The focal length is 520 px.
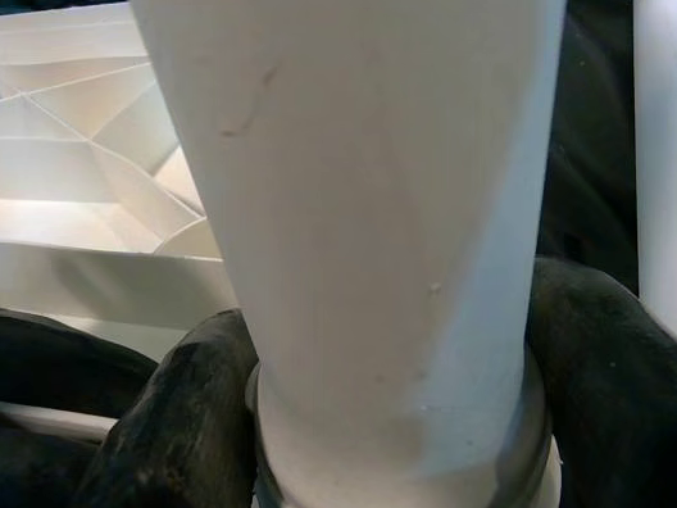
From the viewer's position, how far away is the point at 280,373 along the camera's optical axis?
63 mm

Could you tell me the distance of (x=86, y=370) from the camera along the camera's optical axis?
0.123 meters

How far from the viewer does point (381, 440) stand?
0.203 feet

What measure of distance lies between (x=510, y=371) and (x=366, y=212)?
29 mm

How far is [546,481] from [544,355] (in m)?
0.017

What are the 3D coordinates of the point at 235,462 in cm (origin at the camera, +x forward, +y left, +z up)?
(6.4, 1.3, -2.5)

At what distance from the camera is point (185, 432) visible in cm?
6.0

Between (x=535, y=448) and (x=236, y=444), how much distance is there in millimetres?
38

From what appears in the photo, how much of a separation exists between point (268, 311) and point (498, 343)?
27mm

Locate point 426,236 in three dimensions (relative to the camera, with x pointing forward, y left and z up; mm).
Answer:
(52, -9, 2)

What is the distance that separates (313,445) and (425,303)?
0.081 ft

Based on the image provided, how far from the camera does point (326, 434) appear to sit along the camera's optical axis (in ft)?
0.209

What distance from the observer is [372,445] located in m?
0.062

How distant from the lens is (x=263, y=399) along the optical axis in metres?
0.068

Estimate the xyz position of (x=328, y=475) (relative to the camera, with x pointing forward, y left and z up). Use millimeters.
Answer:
(65, 1, -28)

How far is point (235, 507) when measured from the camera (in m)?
0.064

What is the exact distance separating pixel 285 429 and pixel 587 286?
0.046 meters

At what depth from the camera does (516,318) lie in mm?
61
